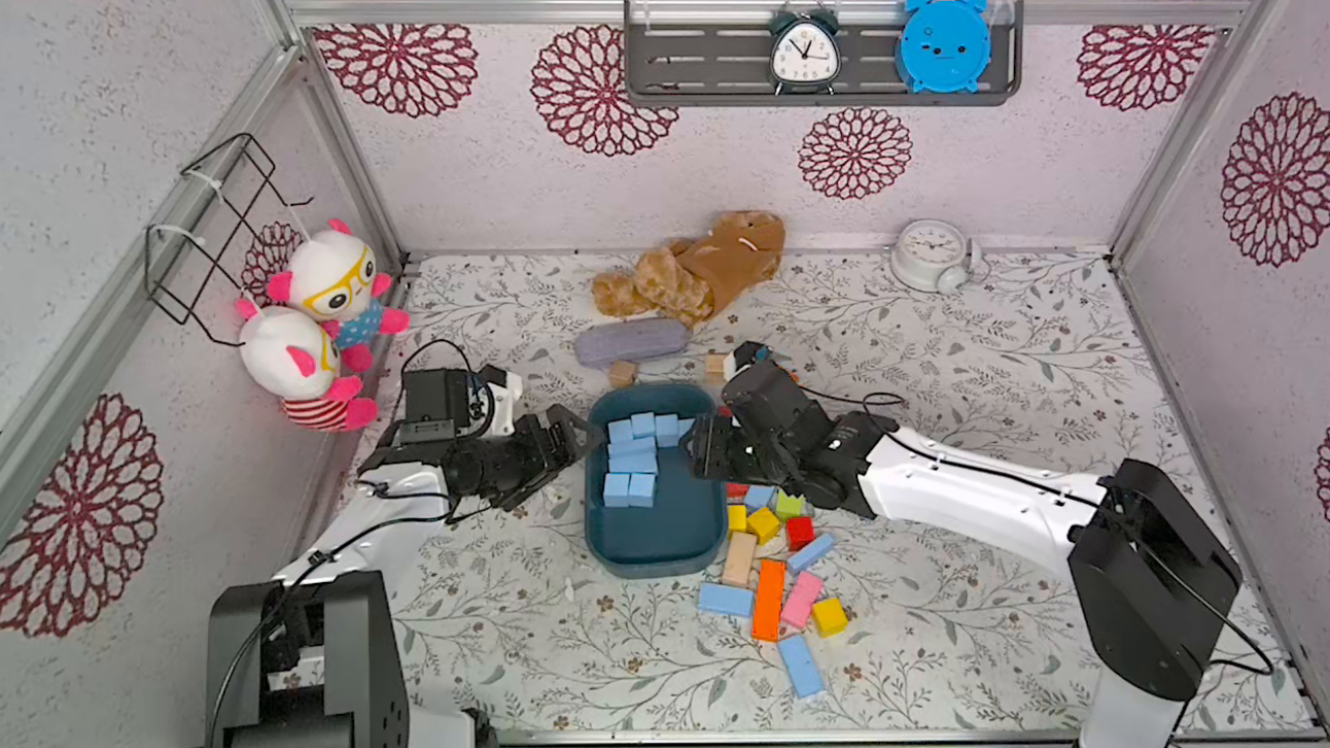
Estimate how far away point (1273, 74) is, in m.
0.95
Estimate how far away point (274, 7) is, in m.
0.93
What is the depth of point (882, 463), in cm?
60.6
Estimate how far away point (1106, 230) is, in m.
1.25
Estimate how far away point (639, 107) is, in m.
1.09
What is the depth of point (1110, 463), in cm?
100.1
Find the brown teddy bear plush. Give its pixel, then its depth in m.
(686, 280), 1.056 m
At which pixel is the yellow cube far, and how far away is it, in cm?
(830, 617), 85.7 cm
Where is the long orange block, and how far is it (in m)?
(770, 588), 0.878 m
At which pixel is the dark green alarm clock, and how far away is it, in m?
(806, 52), 0.918 m
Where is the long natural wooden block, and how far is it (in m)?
(739, 567), 0.887 m
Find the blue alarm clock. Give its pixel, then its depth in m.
(944, 41), 0.916 m
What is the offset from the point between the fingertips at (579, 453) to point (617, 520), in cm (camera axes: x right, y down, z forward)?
3.9, 8.9, 4.3
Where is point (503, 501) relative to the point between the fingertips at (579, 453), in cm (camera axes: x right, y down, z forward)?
-6.6, 3.8, -7.7
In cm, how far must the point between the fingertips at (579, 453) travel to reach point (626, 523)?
11.3
